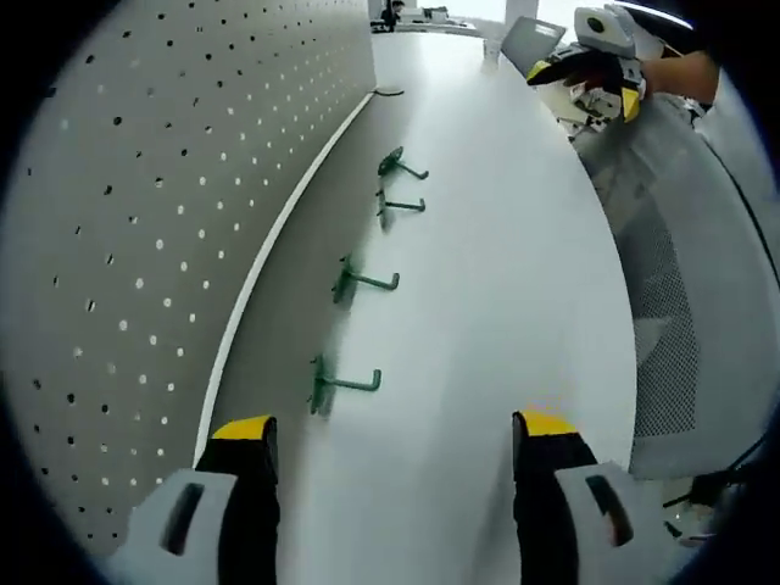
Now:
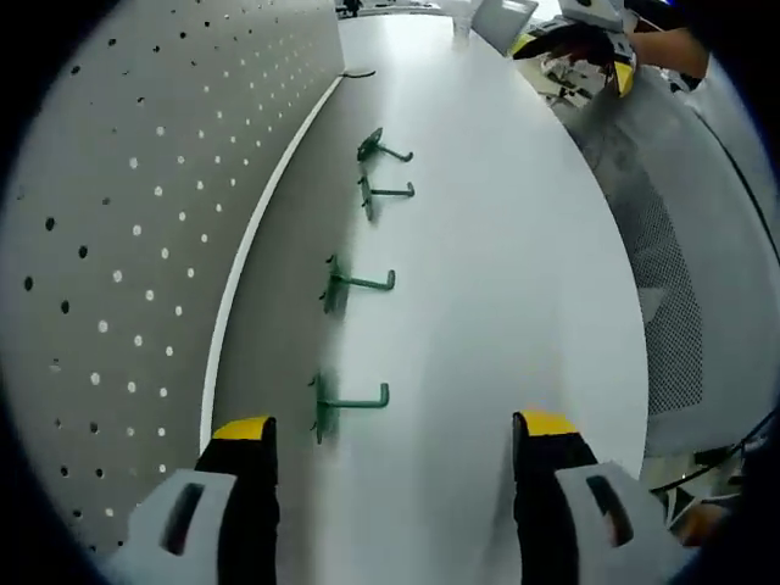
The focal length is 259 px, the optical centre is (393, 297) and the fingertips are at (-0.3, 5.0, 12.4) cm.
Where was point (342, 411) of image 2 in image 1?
[337, 389]
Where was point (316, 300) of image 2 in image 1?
[328, 291]
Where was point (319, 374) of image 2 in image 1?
[321, 355]
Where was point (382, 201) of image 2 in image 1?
[395, 213]
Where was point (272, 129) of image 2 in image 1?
[303, 140]
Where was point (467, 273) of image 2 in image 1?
[466, 281]
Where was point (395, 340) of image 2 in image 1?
[393, 333]
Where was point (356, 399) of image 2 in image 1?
[351, 380]
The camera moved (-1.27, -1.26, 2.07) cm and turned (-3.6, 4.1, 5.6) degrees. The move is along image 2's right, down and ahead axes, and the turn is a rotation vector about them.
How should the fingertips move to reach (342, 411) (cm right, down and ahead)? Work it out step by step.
Match in image 1: (337, 389)
Lens distortion: small
With the camera's turn undone = (337, 389) rotated by (3.6, -4.1, -5.6) degrees = (327, 378)
Disparity in y = 378 - 411 = -33 px
Pixels from centre = 378 - 297 = 81 px
Depth = (focal length · move down - pixels from centre · move ahead) / disparity = (259 · (-1.26) - 81 · 2.07) / (-33) = (-326.34 - 167.67) / (-33) = -494.01 / (-33) = 15.0 cm
Right of the camera ≈ -3.3 cm
Down from the camera ≈ 7.2 cm
Offset = (right, down, depth) - fingertips = (-3.3, 7.2, 15.0) - (-0.3, 5.0, 12.4) = (-3.0, 2.2, 2.6) cm
Would closing now pinch that exact spot? no
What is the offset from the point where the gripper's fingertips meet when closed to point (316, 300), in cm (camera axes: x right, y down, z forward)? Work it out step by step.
Match in image 1: (328, 291)
Lens distortion: small
With the camera's turn undone = (328, 291) rotated by (3.6, -4.1, -5.6) degrees = (307, 282)
Disparity in y = 282 - 300 = -18 px
Pixels from centre = 282 - 297 = -15 px
Depth = (focal length · move down - pixels from centre · move ahead) / disparity = (259 · (-1.26) - (-15) · 2.07) / (-18) = (-326.34 - (-31.05)) / (-18) = -295.29 / (-18) = 16.4 cm
Right of the camera ≈ -5.1 cm
Down from the camera ≈ 0.2 cm
Offset = (right, down, depth) - fingertips = (-5.1, 0.2, 16.4) - (-0.3, 5.0, 12.4) = (-4.8, -4.8, 4.0) cm
Would closing now pinch that exact spot? no
